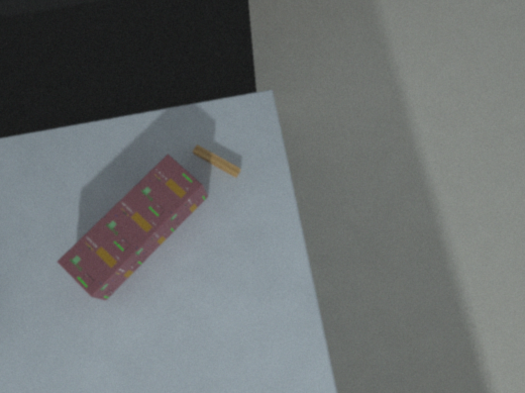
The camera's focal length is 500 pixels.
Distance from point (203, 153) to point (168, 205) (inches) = 4 inches
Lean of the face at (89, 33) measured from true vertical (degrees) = 0 deg
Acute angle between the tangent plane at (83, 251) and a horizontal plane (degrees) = 0 deg
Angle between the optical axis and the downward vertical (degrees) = 17 deg
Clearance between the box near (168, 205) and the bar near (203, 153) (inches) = 1 inch
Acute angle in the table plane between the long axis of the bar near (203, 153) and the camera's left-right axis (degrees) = 31 deg
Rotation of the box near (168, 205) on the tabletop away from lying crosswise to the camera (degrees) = 47 deg
